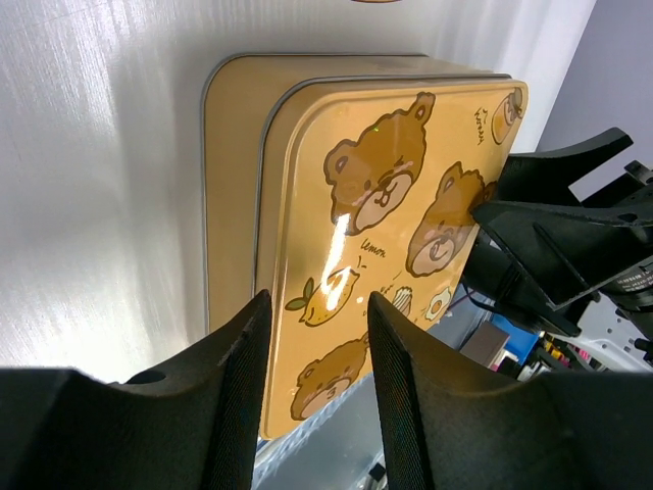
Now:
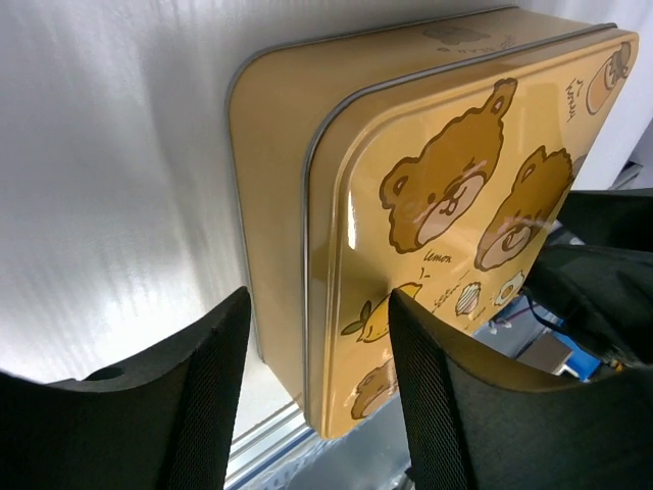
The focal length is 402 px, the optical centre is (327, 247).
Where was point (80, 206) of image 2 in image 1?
[28, 199]
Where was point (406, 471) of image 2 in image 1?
[370, 472]
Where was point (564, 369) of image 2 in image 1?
[505, 355]
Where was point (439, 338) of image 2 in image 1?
on the gripper
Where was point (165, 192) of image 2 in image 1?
[114, 185]
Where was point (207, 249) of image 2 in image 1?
[158, 243]
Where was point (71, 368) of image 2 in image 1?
hidden
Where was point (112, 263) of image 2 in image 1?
[63, 259]
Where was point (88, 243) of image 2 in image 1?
[38, 237]
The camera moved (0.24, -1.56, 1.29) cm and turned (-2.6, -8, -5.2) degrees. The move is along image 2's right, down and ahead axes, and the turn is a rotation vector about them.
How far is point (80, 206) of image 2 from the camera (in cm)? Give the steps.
Match in image 1: (28, 199)
Lens distortion: small
With the camera's turn undone = (28, 199) rotated by (2.6, 8, 5.2) degrees = (111, 163)
Parallax in y = 163 − 206 = -43 px
Pixels from centre = 163 − 247 = -84 px
Depth = (focal length × move down − pixels from centre × move ahead) ÷ parallax = (402 × (-1.56) − (-84) × 1.29) ÷ (-43) = (-627.12 − (-108.36)) ÷ (-43) = -518.76 ÷ (-43) = 12.1 cm
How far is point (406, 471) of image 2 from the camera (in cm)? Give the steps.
Match in image 1: (370, 472)
Lens distortion: small
With the camera's turn undone = (370, 472) rotated by (2.6, 8, 5.2) degrees = (406, 459)
Parallax in y = 459 − 471 = -12 px
Pixels from centre = 459 − 247 = 212 px
Depth = (focal length × move down − pixels from centre × move ahead) ÷ parallax = (402 × (-1.56) − 212 × 1.29) ÷ (-12) = (-627.12 − 273.48) ÷ (-12) = -900.6 ÷ (-12) = 75.0 cm
